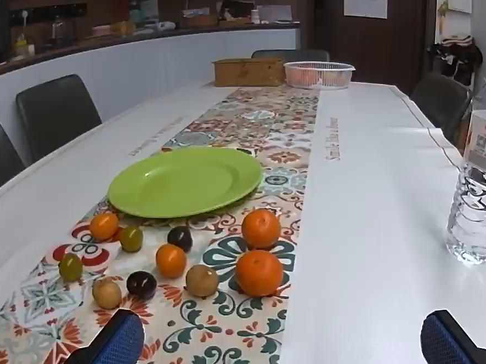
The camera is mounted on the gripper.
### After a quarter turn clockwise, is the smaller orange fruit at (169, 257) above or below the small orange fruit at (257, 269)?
above

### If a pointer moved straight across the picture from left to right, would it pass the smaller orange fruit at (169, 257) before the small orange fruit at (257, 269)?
yes

